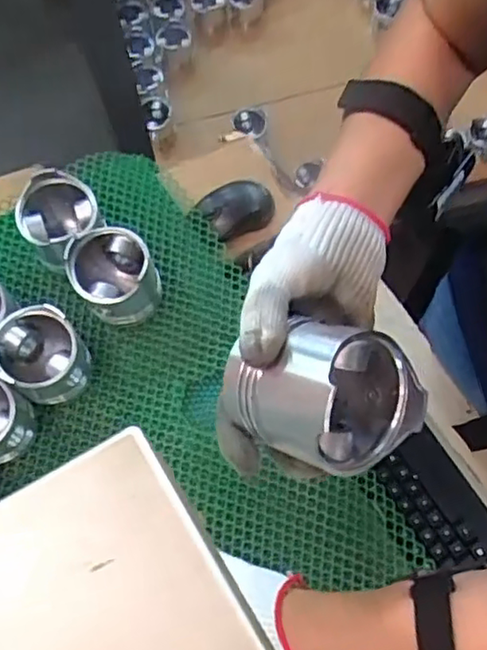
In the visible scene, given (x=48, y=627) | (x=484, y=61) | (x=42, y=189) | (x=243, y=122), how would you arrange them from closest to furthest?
(x=48, y=627), (x=484, y=61), (x=42, y=189), (x=243, y=122)

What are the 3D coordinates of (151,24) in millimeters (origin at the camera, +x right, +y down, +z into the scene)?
(-210, -684, 1550)

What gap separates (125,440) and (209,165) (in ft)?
2.153

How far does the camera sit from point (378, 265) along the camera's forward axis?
394 mm

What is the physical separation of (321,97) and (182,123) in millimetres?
323

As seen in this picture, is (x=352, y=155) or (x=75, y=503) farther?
(x=352, y=155)

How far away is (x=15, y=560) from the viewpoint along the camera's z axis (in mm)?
170

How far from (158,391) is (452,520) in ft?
1.123

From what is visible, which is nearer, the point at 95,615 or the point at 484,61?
the point at 95,615

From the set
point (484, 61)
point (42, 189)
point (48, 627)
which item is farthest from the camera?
point (42, 189)

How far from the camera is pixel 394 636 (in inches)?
14.56

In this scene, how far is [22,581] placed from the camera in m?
0.169

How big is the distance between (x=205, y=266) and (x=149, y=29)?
1073 millimetres

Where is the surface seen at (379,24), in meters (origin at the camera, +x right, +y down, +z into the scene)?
(0.316, -0.688, 1.545)

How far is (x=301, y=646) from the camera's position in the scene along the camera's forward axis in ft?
1.296

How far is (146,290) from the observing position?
1.980 ft

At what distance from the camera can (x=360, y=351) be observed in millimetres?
322

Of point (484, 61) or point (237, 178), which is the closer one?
point (484, 61)

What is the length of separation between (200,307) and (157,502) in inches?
19.33

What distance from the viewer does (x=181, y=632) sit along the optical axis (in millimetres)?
166

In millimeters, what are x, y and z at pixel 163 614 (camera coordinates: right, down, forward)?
(-22, 80, 167)

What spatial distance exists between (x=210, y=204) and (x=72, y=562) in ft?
2.022

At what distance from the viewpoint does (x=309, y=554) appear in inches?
22.14
